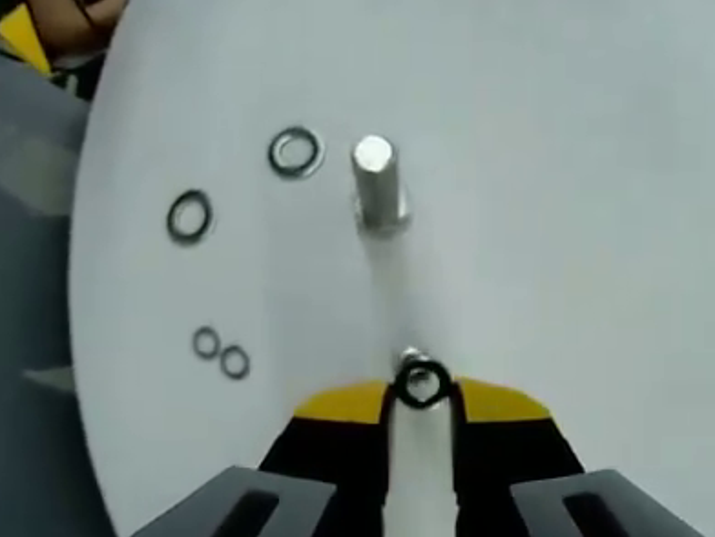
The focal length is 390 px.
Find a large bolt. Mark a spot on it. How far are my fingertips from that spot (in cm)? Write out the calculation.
Where the fingertips would meet: pixel (421, 390), depth: about 12.5 cm
Large bolt: pixel (380, 185), depth: about 16.5 cm
Forward = object depth - fingertip depth = 16.5 - 12.5 = 4.0 cm
Right of the fingertips: about -1.7 cm
Down from the fingertips: about -7.4 cm
Total distance = sqrt(forward^2 + right^2 + down^2) = sqrt(4.0^2 + (-1.7)^2 + (-7.4)^2) = 8.6 cm
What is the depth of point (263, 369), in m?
0.185
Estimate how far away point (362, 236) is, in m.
0.212
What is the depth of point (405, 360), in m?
0.186
